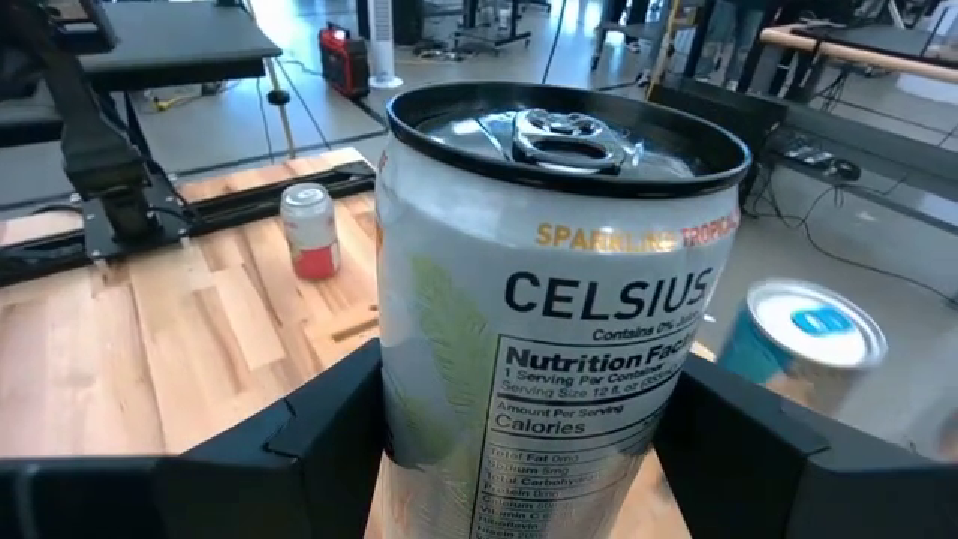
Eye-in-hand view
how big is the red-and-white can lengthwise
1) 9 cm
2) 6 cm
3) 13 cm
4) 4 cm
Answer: 3)
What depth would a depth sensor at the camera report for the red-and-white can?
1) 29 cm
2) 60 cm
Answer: 2)
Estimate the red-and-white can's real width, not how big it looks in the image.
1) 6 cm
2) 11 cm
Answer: 1)
